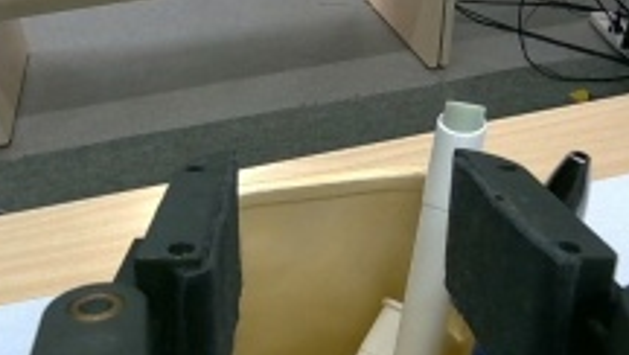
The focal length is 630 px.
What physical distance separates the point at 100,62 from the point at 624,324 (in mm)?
2049

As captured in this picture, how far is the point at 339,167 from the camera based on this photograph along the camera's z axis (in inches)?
15.95

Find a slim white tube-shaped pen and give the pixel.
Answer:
[441, 245]

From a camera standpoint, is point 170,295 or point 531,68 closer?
point 170,295

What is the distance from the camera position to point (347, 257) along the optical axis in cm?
19.9

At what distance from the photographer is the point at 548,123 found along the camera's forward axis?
1.415 ft

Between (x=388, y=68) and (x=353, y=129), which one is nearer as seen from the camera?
(x=353, y=129)

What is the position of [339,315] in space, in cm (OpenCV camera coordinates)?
(0.8, 4.6, 21.2)

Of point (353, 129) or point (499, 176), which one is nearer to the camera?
point (499, 176)

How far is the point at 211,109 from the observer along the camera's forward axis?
171.3cm

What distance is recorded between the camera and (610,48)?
180.8 cm

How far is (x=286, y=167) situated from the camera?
16.49 inches

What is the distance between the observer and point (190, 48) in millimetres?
1996

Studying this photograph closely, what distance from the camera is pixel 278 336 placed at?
0.21m

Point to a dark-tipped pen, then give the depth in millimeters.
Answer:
(569,181), 94 millimeters

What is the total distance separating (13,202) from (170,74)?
2.044 ft

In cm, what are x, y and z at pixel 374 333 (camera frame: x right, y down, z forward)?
(1.9, 5.0, 20.7)

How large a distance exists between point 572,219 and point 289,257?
12.2 cm
